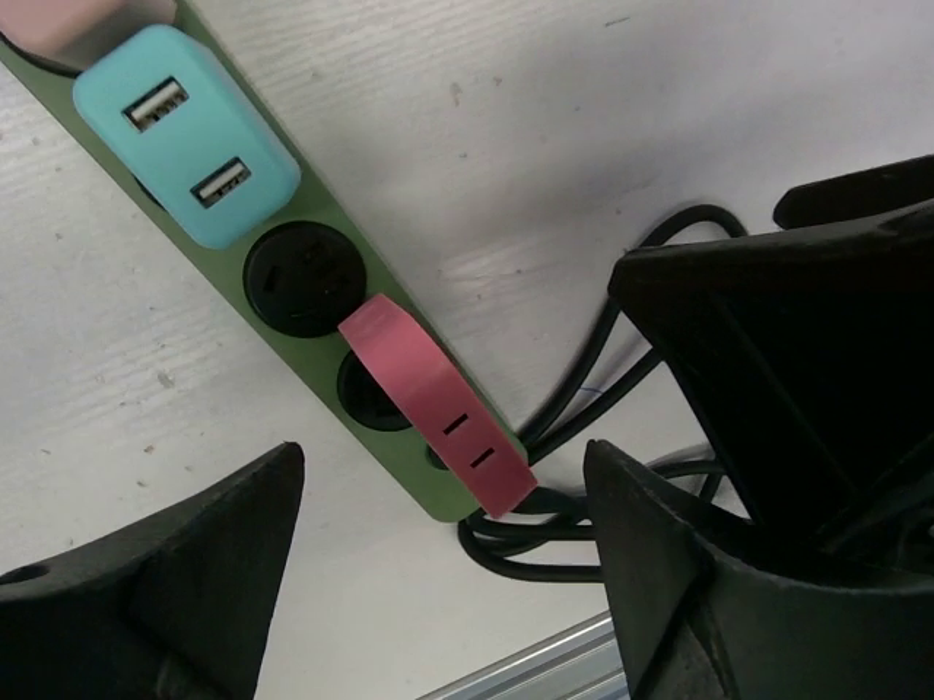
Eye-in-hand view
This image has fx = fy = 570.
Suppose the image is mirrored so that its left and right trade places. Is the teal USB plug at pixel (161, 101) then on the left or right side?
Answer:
Right.
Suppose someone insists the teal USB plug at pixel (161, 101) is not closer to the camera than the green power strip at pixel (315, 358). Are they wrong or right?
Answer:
Wrong.
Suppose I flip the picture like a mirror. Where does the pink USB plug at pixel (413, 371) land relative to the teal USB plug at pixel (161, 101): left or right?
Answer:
Left.
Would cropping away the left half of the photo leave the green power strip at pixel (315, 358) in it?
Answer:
No.
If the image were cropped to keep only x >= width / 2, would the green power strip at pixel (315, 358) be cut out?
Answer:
Yes.
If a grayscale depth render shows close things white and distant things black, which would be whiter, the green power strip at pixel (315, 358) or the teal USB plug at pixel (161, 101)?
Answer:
The teal USB plug.
